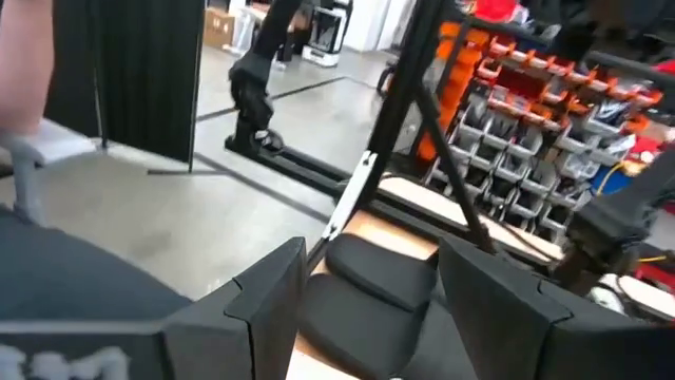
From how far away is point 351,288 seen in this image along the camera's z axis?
392mm

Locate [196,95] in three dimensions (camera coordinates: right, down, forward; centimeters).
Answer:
(-71.5, -48.0, 170.0)

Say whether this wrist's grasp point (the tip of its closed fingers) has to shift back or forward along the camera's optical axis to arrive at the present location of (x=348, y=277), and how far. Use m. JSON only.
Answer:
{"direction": "forward", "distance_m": 0.297}

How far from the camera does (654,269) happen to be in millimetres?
1837

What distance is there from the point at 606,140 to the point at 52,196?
2.648 m

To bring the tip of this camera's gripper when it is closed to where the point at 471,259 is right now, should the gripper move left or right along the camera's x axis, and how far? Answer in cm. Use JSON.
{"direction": "right", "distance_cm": 2.3}

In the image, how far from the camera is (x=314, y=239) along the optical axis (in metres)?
1.727

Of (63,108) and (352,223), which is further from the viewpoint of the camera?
(63,108)

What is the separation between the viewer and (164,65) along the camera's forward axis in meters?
1.623

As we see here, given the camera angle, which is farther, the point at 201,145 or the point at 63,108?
the point at 201,145

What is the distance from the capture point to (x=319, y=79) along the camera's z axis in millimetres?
4238

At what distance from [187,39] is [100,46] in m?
0.454

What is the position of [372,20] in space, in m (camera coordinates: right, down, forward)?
(0.507, -2.584, 5.136)

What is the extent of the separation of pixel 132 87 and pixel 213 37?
2619 mm

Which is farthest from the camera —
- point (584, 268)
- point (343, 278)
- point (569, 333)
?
point (584, 268)

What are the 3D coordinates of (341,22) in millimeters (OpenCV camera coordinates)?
(25, -2292, 4615)

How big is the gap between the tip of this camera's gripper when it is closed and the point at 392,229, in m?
0.456

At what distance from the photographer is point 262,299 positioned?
0.211 ft

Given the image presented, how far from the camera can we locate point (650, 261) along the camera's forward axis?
6.038 ft

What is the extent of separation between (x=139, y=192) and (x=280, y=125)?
54.32 inches

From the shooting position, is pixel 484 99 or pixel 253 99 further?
pixel 484 99

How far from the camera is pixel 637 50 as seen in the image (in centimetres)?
31.2

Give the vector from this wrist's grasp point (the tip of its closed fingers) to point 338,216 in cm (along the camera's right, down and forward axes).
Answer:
(-1.3, 2.0, 40.2)

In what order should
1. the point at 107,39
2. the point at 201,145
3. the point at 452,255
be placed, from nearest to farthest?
the point at 452,255 < the point at 107,39 < the point at 201,145

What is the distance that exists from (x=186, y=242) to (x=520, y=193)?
1.791m

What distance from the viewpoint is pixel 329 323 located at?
340 mm

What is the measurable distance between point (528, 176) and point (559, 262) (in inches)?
61.58
